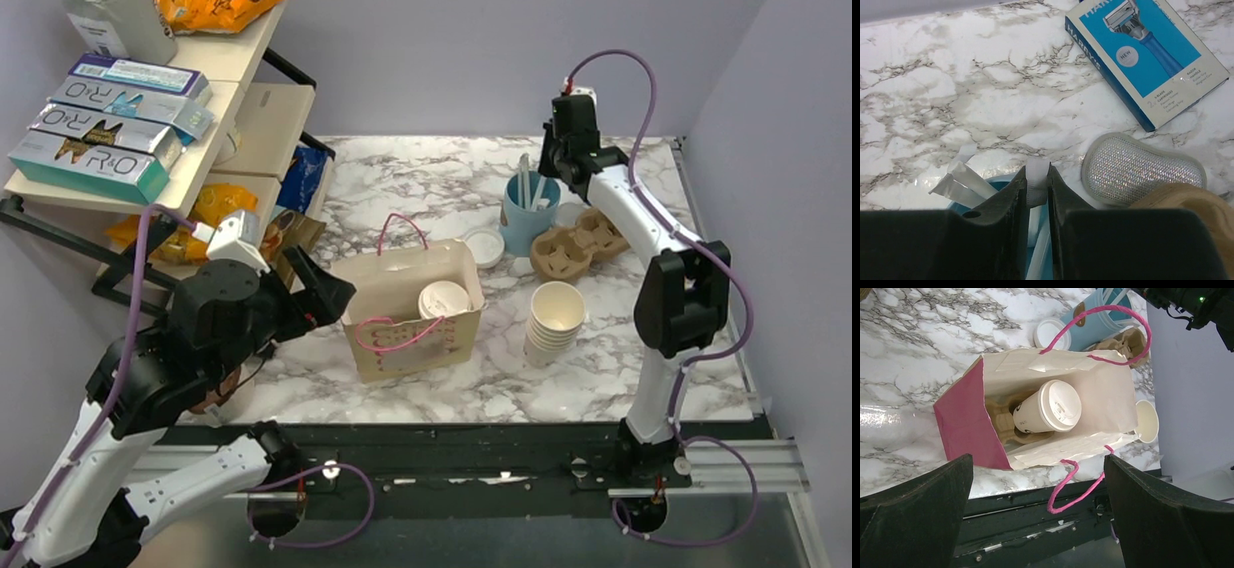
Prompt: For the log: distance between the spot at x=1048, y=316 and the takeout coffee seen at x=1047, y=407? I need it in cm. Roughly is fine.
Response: 35 centimetres

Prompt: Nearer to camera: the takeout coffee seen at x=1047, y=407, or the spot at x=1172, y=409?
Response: the takeout coffee seen at x=1047, y=407

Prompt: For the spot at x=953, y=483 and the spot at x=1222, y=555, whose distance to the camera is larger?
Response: the spot at x=953, y=483

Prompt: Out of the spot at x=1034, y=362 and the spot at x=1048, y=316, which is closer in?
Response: the spot at x=1034, y=362

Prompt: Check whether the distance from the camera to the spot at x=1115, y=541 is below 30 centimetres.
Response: no

